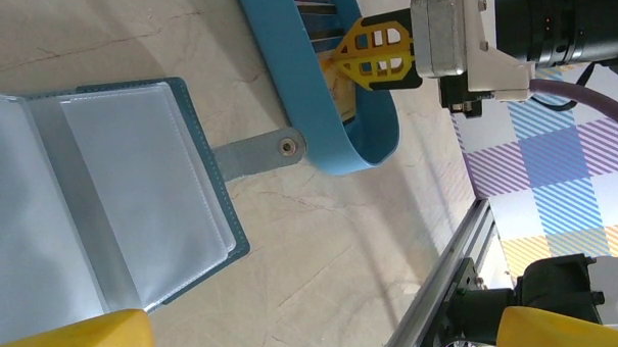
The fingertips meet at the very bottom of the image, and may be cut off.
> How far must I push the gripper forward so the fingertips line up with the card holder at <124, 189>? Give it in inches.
3.4 inches
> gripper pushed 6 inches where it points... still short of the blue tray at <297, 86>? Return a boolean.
true
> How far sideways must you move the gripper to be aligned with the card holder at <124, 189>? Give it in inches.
left: 3.4 inches
